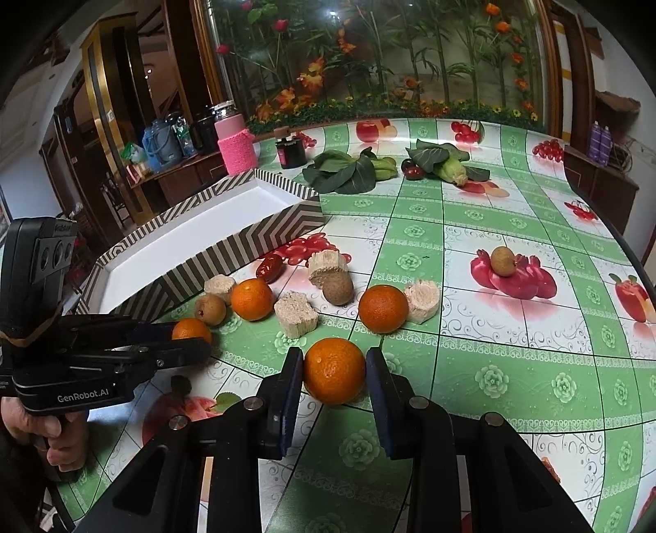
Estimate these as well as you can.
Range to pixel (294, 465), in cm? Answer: 10.9
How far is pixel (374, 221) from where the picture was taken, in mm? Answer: 263
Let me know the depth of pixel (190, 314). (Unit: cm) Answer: 20.9
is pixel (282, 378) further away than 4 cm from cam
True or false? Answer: True
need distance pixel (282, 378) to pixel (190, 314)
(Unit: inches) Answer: 6.3
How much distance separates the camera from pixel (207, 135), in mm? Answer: 1161
